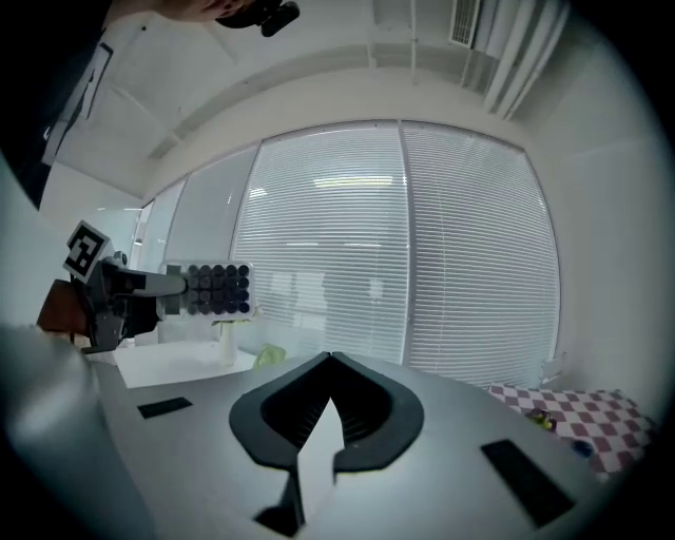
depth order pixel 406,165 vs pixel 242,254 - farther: pixel 242,254
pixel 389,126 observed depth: 0.76 meters
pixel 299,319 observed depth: 0.77 meters
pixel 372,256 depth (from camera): 0.72 meters
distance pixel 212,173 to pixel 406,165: 1.54 meters
